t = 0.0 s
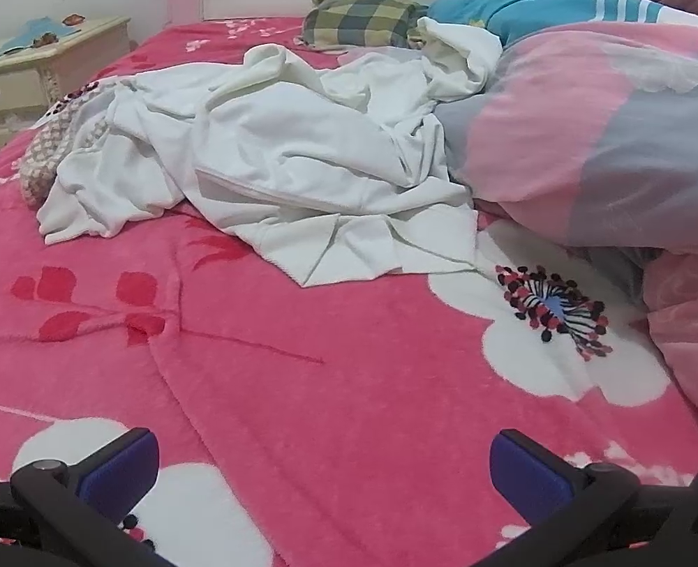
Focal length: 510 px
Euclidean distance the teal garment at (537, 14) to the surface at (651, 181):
10 inches
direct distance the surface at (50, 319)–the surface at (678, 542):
18 inches
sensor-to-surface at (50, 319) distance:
16 inches
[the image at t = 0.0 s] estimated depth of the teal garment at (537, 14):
18 inches
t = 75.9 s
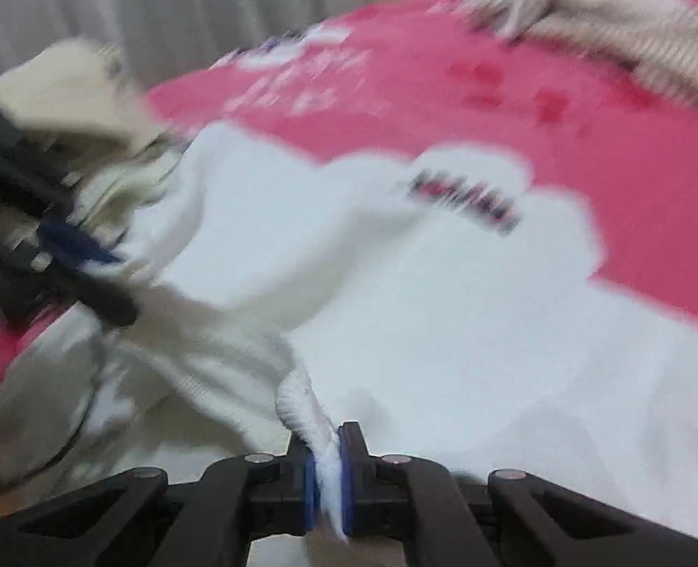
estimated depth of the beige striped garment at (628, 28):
21 inches
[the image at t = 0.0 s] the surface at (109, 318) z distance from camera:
16 inches
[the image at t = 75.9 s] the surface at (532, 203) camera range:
15 inches
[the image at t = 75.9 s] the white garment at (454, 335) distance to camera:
12 inches
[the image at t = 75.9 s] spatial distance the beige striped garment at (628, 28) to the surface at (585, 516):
26 inches
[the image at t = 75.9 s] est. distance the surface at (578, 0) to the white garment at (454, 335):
22 inches
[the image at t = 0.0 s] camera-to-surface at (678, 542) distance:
2 inches
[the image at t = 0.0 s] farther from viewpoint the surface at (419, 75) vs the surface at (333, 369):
the surface at (419, 75)
